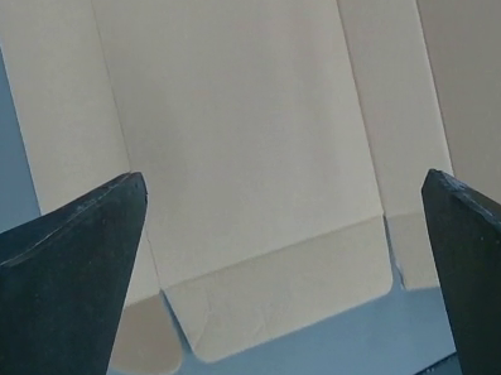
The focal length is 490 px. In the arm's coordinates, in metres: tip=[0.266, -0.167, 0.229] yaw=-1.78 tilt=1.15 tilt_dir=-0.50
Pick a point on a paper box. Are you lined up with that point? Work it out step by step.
Paper box: pixel (215, 34)
Going straight down, the gripper lands at: (113, 201)
Gap right in the image ≈ 0.067 m
Gap up in the image ≈ 0.129 m
Image right, in the arm's axes = (cos(yaw), sin(yaw)) = (cos(-1.78), sin(-1.78)) = (-0.208, -0.978)
Image up, in the arm's axes = (-sin(yaw), cos(yaw)) = (0.978, -0.208)
Move = gap right × image right + gap up × image up = 0.067 × (-0.208, -0.978) + 0.129 × (0.978, -0.208) = (0.112, -0.092) m
Target = tip + move = (0.266, -0.167) + (0.112, -0.092) = (0.378, -0.259) m
Distance to move = √(0.112² + (-0.092)²) = 0.145 m
Lined up (within 0.02 m)? 0.145 ≥ 0.02, so no
